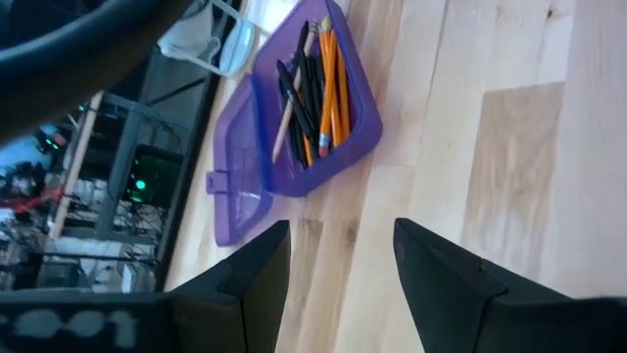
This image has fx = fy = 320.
Operator: How far does the camera sit from the spot at pixel (162, 125)?
a) 10 feet b) 5 feet
Robot: a)
